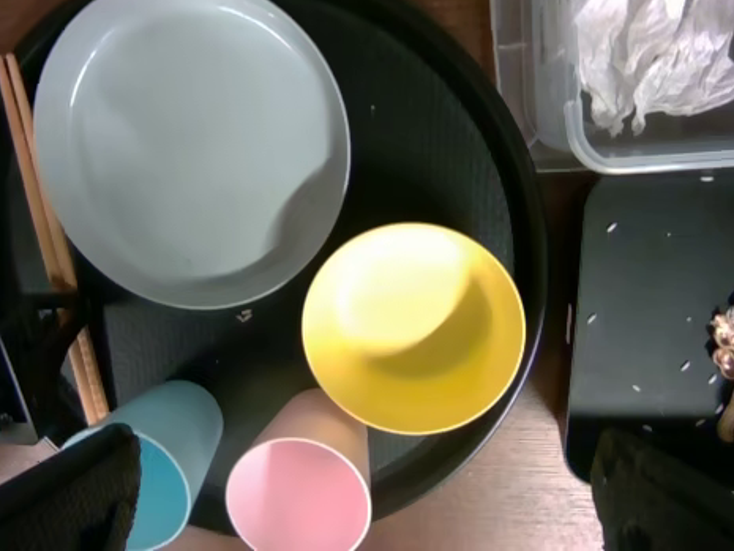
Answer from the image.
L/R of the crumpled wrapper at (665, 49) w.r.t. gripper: right
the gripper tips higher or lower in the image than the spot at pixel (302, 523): higher
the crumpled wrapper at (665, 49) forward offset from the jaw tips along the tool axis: 20.4 cm
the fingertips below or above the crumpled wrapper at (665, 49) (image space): below
